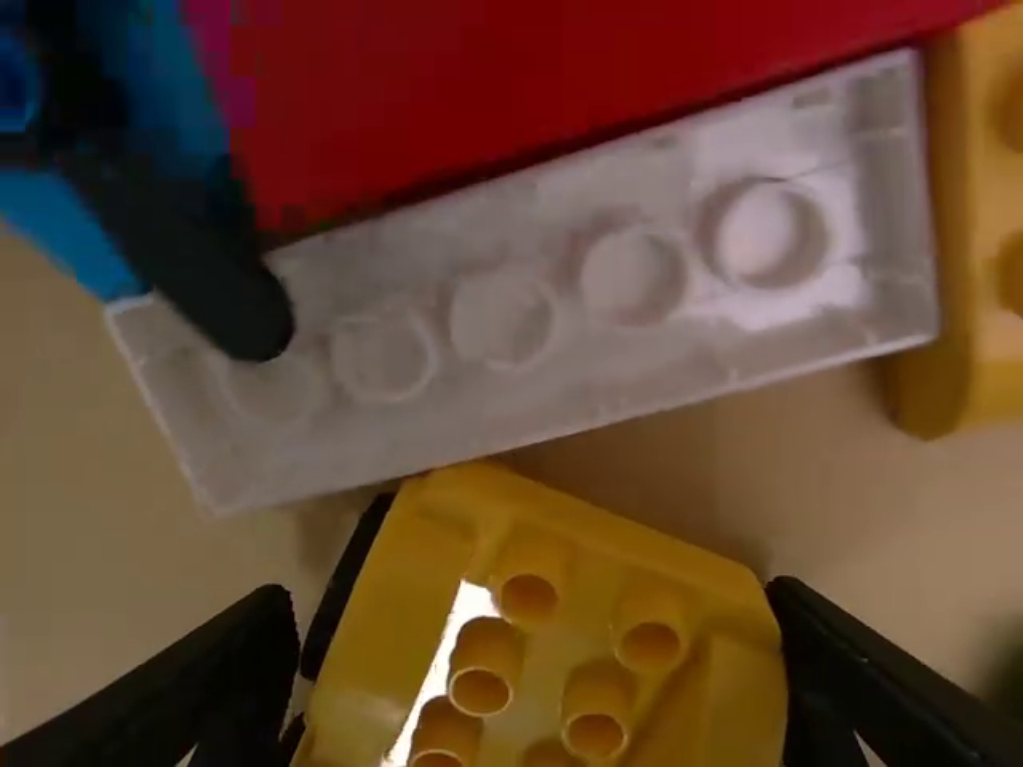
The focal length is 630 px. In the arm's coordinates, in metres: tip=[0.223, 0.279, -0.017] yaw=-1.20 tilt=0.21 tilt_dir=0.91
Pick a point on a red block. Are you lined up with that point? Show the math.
Red block: pixel (560, 82)
Going straight down, the gripper lands at: (528, 615)
Offset right in the image ≈ 0.006 m
Offset up in the image ≈ 0.070 m
Image right, in the arm's axes = (cos(yaw), sin(yaw)) = (cos(-1.20), sin(-1.20)) = (0.362, -0.932)
Image up, in the arm's axes = (-sin(yaw), cos(yaw)) = (0.932, 0.362)
Move = offset right * image right + offset up * image up = 0.006 * (0.362, -0.932) + 0.070 * (0.932, 0.362) = (0.067, 0.020) m
Goal = tip + move = (0.223, 0.279) + (0.067, 0.020) = (0.290, 0.299) m
Distance to move = sqrt(0.067^2 + 0.020^2) = 0.070 m
Lined up (within 0.02 m)? 0.070 >= 0.02, so no
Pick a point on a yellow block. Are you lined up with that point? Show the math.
Yellow block: pixel (528, 552)
Going straight down, the gripper lands at: (528, 615)
Offset right in the image ≈ 0.002 m
Offset up in the image ≈ 0.019 m
Image right, in the arm's axes = (cos(yaw), sin(yaw)) = (cos(-1.20), sin(-1.20)) = (0.362, -0.932)
Image up, in the arm's axes = (-sin(yaw), cos(yaw)) = (0.932, 0.362)
Move = offset right * image right + offset up * image up = 0.002 * (0.362, -0.932) + 0.019 * (0.932, 0.362) = (0.018, 0.005) m
Goal = tip + move = (0.223, 0.279) + (0.018, 0.005) = (0.241, 0.284) m
Distance to move = sqrt(0.018^2 + 0.005^2) = 0.019 m
Lined up (within 0.02 m)? 0.019 < 0.02, so yes
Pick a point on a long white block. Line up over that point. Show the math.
Long white block: pixel (576, 280)
Going straight down, the gripper lands at: (528, 615)
Offset right in the image ≈ 0.006 m
Offset up in the image ≈ 0.051 m
Image right, in the arm's axes = (cos(yaw), sin(yaw)) = (cos(-1.20), sin(-1.20)) = (0.362, -0.932)
Image up, in the arm's axes = (-sin(yaw), cos(yaw)) = (0.932, 0.362)
Move = offset right * image right + offset up * image up = 0.006 * (0.362, -0.932) + 0.051 * (0.932, 0.362) = (0.050, 0.013) m
Goal = tip + move = (0.223, 0.279) + (0.050, 0.013) = (0.273, 0.292) m
Distance to move = sqrt(0.050^2 + 0.013^2) = 0.052 m
Lined up before moving (within 0.02 m)? 0.052 >= 0.02, so no
